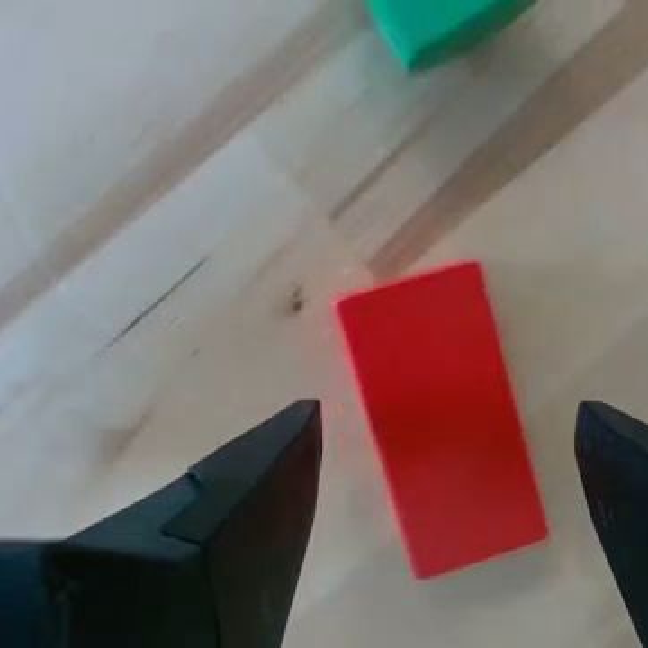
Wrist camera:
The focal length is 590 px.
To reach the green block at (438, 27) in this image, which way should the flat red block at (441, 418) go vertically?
up
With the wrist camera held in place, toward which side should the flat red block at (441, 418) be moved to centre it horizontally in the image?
left
